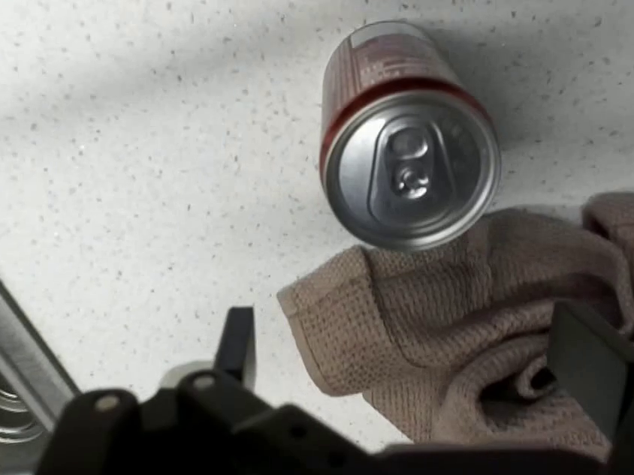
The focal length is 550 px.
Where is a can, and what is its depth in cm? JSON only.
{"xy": [409, 162], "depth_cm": 16.0}
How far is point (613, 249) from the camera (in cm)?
25.5
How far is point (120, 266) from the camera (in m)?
0.323
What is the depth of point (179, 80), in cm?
26.0
